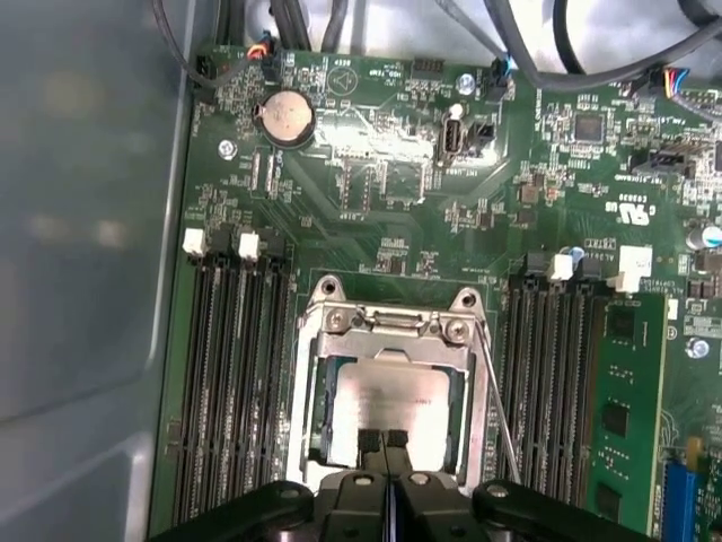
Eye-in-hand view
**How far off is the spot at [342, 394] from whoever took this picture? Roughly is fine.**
17 centimeters.

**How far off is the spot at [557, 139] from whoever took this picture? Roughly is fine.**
18 centimeters.

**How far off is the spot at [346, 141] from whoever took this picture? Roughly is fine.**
18 centimeters.

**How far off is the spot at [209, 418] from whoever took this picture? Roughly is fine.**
18 centimeters.

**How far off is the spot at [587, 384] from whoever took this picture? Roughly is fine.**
17 centimeters.

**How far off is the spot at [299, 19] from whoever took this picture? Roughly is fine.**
19 centimeters.

